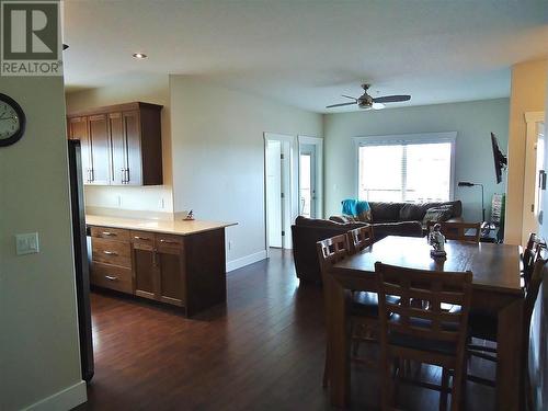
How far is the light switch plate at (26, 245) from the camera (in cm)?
227.7
